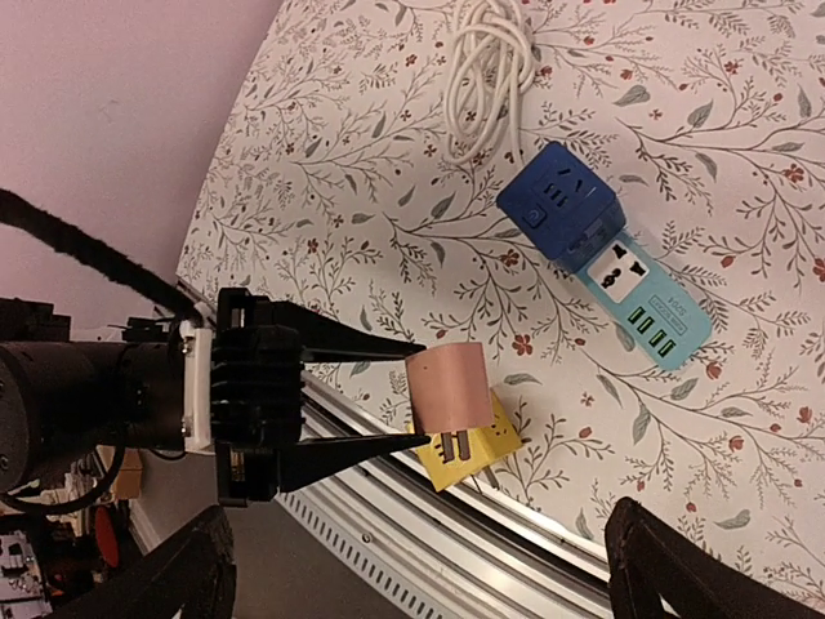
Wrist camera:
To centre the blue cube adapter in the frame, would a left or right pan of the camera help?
right
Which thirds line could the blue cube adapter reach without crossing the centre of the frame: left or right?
right
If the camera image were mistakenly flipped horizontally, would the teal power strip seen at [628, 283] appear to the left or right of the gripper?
left
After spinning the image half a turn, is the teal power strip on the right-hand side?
no
